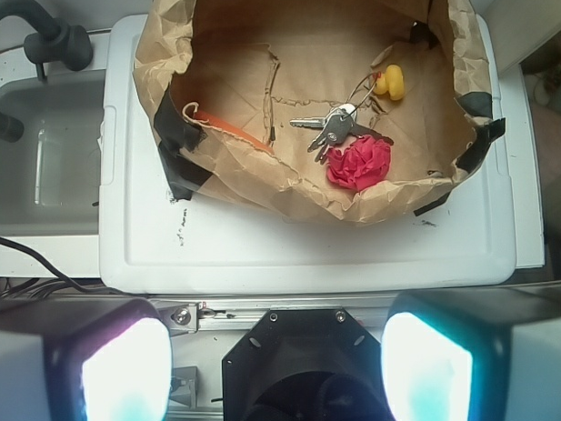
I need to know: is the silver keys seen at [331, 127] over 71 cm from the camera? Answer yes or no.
No.

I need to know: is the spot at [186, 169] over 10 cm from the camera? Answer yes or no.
Yes.

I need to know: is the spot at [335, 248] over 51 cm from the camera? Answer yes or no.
No.

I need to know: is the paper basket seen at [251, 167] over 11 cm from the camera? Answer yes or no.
Yes.

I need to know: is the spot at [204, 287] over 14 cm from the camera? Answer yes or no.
Yes.

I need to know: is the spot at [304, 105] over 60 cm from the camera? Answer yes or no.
No.

